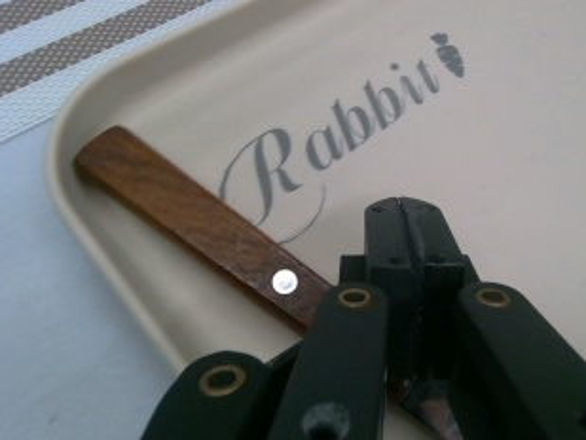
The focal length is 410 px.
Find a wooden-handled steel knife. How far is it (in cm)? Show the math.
Position in the image: (203, 224)
Edges: (187, 246), (219, 201)
Size in pixels = √((219 - 187)² + (246 - 201)²) = 55 px
Physical size ≈ 1.4 cm
Depth = focal length · physical size / size in pixels = 410 · 1.4 / 55 = 10.4 cm
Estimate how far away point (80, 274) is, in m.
0.105
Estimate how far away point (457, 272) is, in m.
0.077
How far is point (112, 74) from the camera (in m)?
0.112
